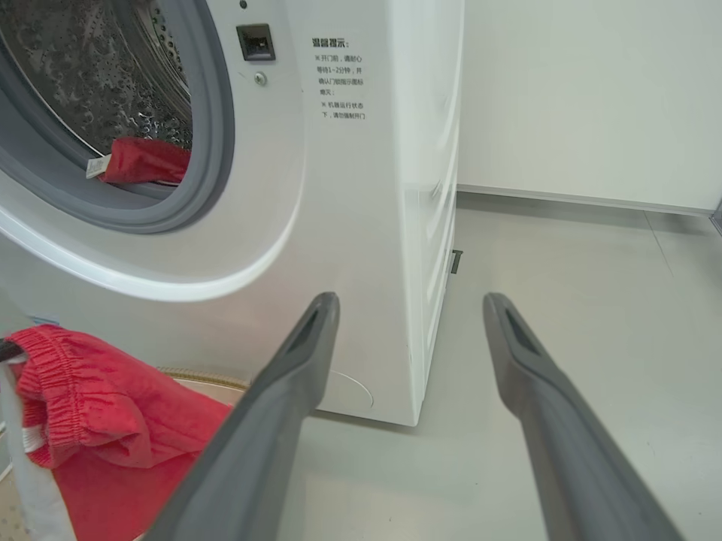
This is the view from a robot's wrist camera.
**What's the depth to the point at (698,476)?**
Estimated at 0.408 metres.

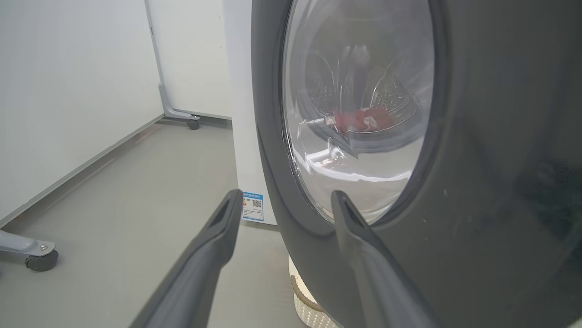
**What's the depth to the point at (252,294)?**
Estimated at 0.498 metres.

